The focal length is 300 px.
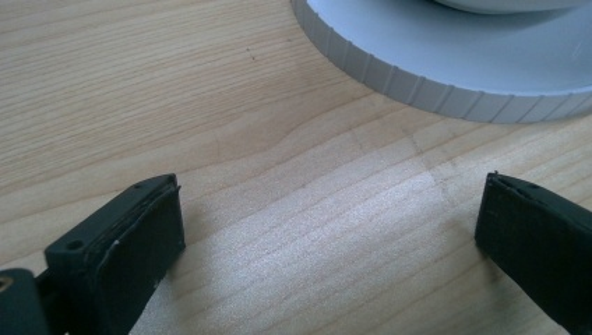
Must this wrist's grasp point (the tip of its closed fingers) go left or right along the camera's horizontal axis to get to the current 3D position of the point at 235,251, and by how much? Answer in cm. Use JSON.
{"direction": "left", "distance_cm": 3.4}

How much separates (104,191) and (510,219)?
0.493 ft

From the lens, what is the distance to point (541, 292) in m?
0.07

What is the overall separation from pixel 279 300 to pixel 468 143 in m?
0.11

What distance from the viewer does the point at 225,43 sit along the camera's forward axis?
0.17m

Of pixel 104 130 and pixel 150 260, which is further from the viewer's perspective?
pixel 104 130

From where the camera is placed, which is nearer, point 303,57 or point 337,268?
point 337,268

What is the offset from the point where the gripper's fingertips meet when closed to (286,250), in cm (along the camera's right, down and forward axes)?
(-1.4, 2.7, 0.9)

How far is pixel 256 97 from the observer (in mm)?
155

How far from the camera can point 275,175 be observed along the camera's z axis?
136 mm

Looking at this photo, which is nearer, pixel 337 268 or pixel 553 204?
pixel 553 204

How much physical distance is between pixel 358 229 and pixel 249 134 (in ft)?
0.22

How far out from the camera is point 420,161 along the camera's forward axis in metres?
0.14

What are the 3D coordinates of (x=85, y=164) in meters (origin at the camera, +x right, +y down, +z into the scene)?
(-0.094, -0.001, 0.136)

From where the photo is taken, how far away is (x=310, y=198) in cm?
13.1

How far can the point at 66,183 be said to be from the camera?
0.431ft

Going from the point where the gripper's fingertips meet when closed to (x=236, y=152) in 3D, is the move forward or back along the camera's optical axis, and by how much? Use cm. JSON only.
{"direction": "forward", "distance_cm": 2.8}

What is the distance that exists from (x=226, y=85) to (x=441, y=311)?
140mm

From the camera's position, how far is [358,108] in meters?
0.15

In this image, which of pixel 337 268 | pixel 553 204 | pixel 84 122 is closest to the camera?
pixel 553 204

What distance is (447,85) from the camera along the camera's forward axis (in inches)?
5.34

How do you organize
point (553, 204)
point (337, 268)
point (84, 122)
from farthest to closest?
1. point (84, 122)
2. point (337, 268)
3. point (553, 204)

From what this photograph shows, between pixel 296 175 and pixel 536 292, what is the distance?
9.0cm

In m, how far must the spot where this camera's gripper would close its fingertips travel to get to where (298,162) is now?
0.03

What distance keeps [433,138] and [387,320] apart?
8.6 cm

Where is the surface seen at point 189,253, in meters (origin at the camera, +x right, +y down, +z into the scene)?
(-0.042, 0.034, 0.120)

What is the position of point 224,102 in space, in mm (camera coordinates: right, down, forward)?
(-36, -33, 153)
